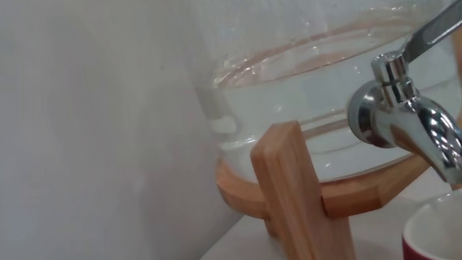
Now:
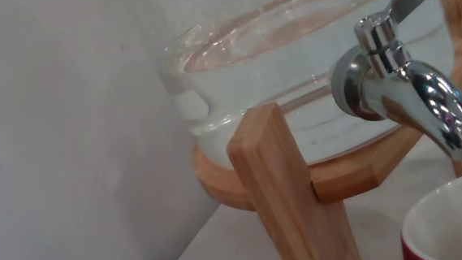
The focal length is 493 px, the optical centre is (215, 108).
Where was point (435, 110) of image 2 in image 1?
[436, 141]
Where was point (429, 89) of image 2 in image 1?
[432, 122]
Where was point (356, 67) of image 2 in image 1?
[371, 99]
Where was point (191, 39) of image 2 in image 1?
[229, 61]
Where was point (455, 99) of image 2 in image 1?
[454, 134]
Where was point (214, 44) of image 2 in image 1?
[247, 69]
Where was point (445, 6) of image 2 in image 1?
[459, 59]
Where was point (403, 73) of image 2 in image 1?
[410, 105]
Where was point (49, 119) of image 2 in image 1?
[90, 123]
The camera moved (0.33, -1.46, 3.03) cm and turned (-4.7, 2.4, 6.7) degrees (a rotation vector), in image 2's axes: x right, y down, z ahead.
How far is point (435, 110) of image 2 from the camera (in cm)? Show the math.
Match in image 1: (436, 141)
Lens distortion: small
Corrected for the turn = (436, 141) rotated by (4.7, -2.4, -6.7) degrees = (412, 76)
Shift in y = 76 - 110 = -34 px
Pixels from centre = 76 - 108 = -32 px
Depth = (focal length * move down - pixels from centre * move ahead) / shift = (493 * (-1.46) - (-32) * 3.03) / (-34) = (-719.78 - (-96.96)) / (-34) = -622.82 / (-34) = 18.3 cm
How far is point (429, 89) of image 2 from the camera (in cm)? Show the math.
Match in image 1: (432, 122)
Lens distortion: small
Corrected for the turn = (432, 122) rotated by (4.7, -2.4, -6.7) degrees = (406, 58)
Shift in y = 58 - 89 = -31 px
Pixels from centre = 58 - 108 = -50 px
Depth = (focal length * move down - pixels from centre * move ahead) / shift = (493 * (-1.46) - (-50) * 3.03) / (-31) = (-719.78 - (-151.5)) / (-31) = -568.28 / (-31) = 18.3 cm
